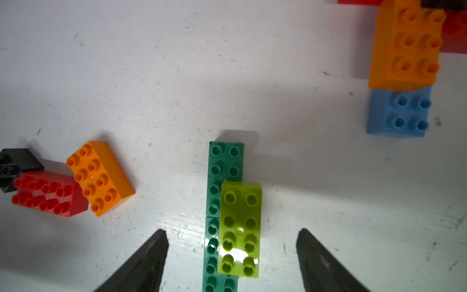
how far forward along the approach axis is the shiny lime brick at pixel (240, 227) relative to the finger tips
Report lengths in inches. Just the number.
0.9
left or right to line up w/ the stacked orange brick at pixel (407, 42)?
right
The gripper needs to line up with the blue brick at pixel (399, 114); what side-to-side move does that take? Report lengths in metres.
right: 0.134
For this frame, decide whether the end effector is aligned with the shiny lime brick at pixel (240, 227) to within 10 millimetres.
No.
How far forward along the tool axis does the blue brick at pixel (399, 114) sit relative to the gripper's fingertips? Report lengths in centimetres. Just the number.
6.7
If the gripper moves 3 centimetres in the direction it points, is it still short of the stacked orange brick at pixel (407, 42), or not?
Yes.
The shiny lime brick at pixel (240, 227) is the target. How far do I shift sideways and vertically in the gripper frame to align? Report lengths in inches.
right: 0.2, then down: 0.8
